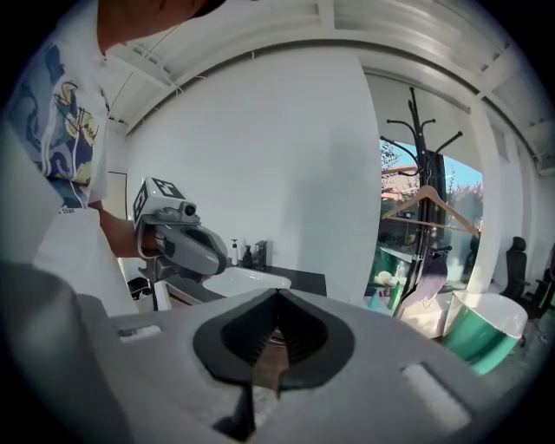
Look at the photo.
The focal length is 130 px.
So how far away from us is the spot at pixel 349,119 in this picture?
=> 617 millimeters
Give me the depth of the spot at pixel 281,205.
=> 784 millimeters
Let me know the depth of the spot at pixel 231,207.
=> 877 millimeters
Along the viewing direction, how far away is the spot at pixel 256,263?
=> 803 millimeters
